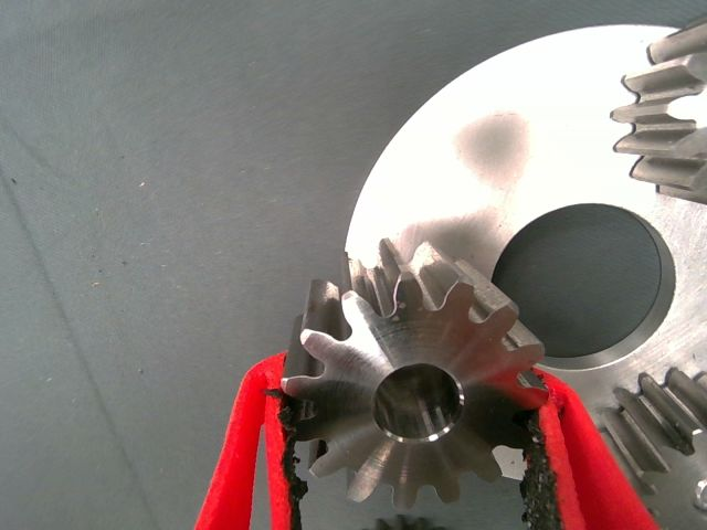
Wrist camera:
1. Find out if the spot at pixel (351, 192) is farther than 0.055 meters from the camera
(yes/no)
yes
2. how far away is the spot at pixel (32, 308) from the spot at pixel (351, 192)
Tell me briefly.
0.129 meters
3. Depth of the spot at pixel (32, 308) from the viewer? Tell me briefly.
Depth: 0.160 meters.
4. which is deeper the spot at pixel (526, 479) or the spot at pixel (328, 118)
Tell me briefly.
The spot at pixel (328, 118) lies farther out.
5. So how far away from us is the spot at pixel (656, 131) in this picture? Tell me briefly.
Somewhere near 0.100 meters.
6. At what distance from the camera does the spot at pixel (550, 69) appear? Tell me briefly.
Approximately 0.110 meters.
7. Determine whether the spot at pixel (3, 230) is positioned at a distance of less than 0.3 meters from the camera. (yes/no)
yes
